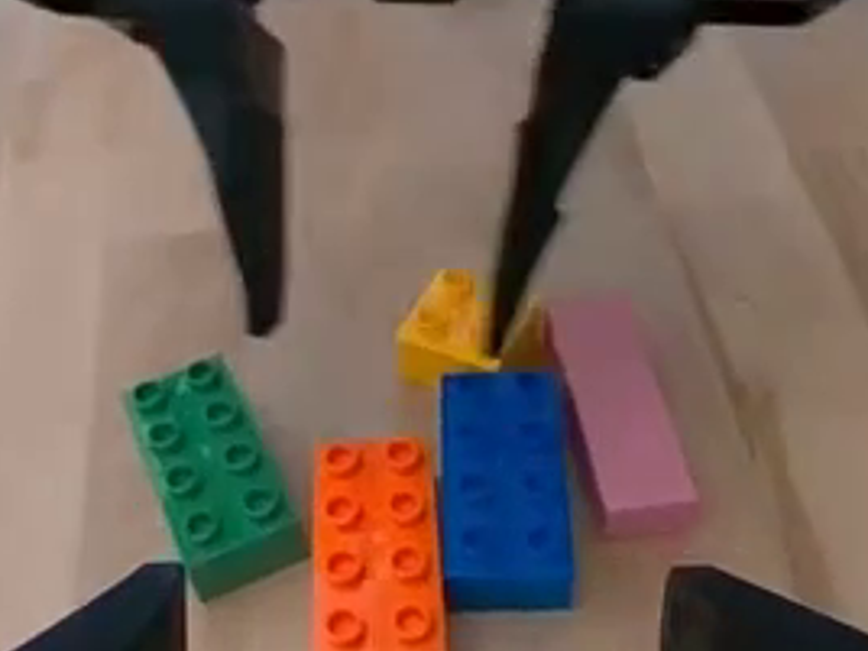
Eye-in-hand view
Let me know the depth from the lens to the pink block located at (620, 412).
roughly 0.285 m
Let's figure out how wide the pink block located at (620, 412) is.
roughly 0.026 m
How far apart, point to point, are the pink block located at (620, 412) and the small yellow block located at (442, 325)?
roughly 0.056 m
